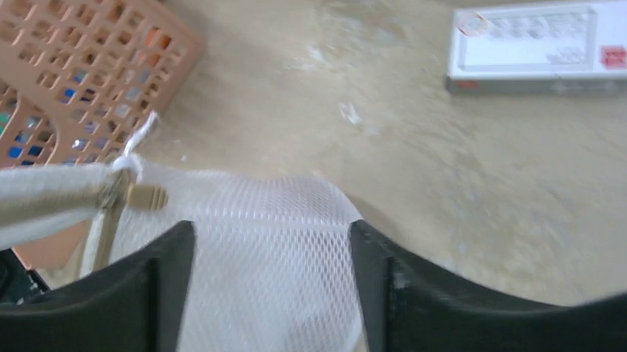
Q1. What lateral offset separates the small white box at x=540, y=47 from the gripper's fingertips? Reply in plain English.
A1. Estimate: 0.186 m right.

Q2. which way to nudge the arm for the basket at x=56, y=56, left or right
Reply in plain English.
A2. Left for the basket at x=56, y=56.

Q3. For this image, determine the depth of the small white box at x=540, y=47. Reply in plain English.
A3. 0.254 m from the camera.

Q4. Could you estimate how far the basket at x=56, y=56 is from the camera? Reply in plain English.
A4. Around 0.300 m.

